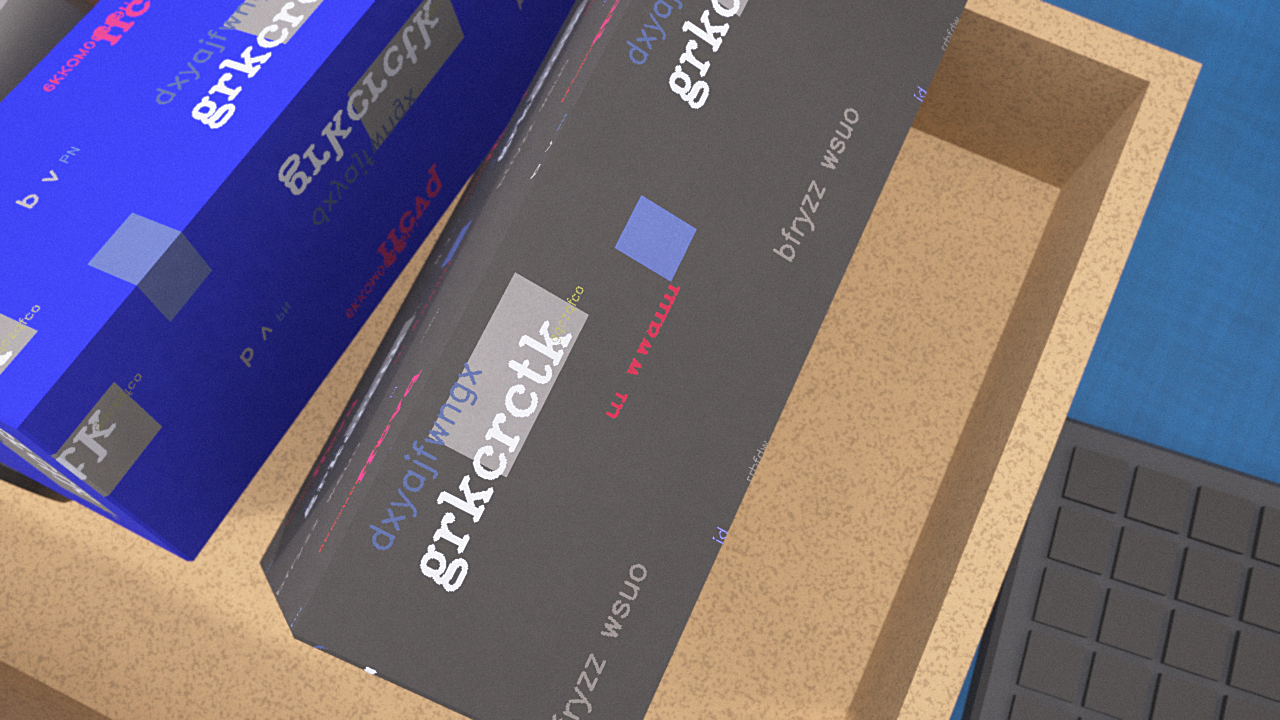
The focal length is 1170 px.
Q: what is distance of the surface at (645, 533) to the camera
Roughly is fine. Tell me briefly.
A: In camera coordinates, the surface at (645, 533) has a depth of 22 centimetres.
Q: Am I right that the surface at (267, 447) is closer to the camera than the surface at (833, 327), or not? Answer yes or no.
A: Yes.
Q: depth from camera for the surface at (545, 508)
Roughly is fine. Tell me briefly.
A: From where the picture was taken, the surface at (545, 508) is about 21 centimetres away.
